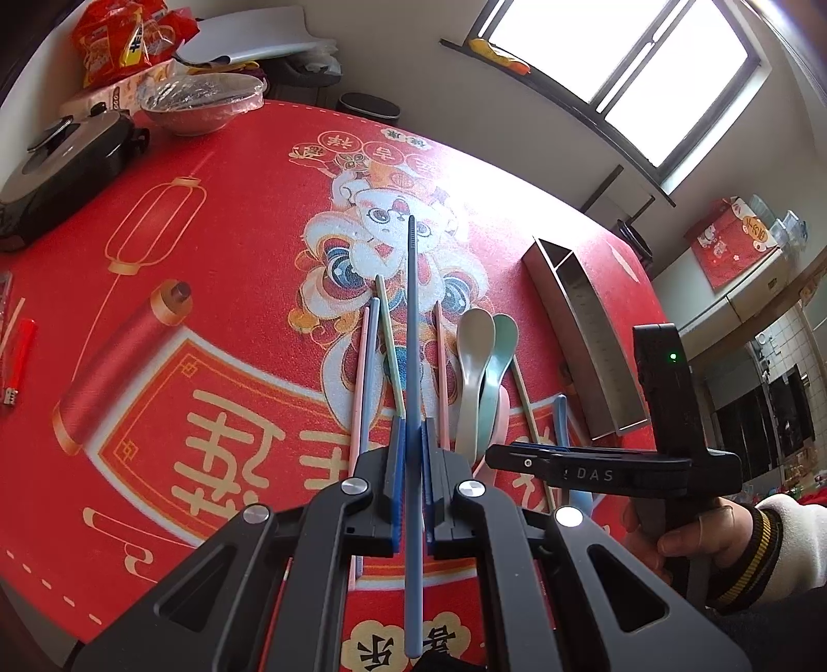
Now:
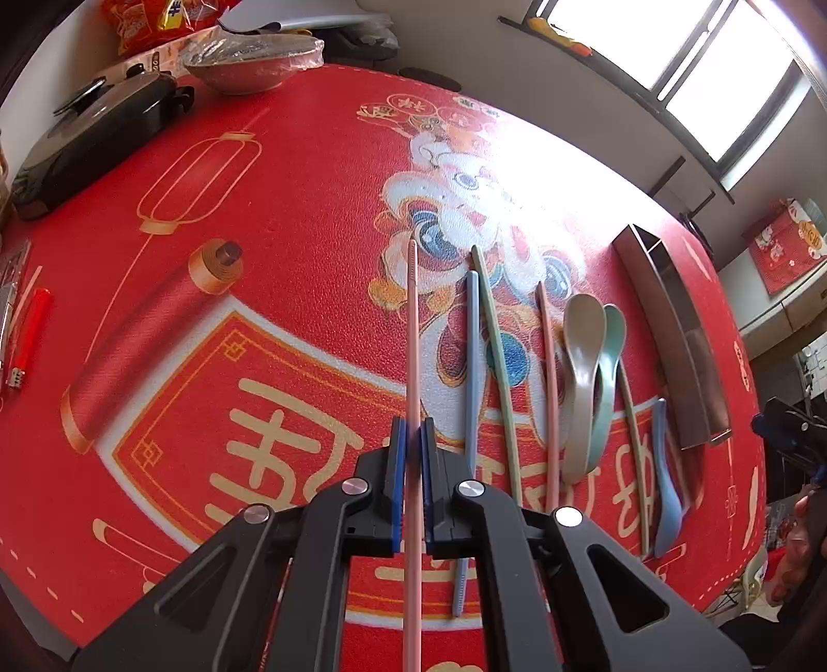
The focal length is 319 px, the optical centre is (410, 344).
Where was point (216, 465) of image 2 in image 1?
[178, 456]
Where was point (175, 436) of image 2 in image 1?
[147, 436]
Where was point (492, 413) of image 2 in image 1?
[388, 411]
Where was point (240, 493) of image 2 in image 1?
[196, 476]
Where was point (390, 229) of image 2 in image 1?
[308, 266]
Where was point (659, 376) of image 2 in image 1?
[564, 375]
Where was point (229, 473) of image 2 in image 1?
[188, 461]
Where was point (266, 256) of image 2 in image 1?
[210, 294]
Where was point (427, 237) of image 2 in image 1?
[338, 270]
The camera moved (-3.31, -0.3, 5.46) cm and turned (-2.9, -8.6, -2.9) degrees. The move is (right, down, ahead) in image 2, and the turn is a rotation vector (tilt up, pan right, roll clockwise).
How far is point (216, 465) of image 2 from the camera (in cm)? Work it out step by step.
In image 1: (178, 456)
Lens distortion: too large to triangulate
Estimated depth ≈ 13.2 cm
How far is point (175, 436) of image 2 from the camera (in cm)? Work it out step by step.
In image 1: (147, 436)
Lens distortion: too large to triangulate
Estimated depth ≈ 13.0 cm
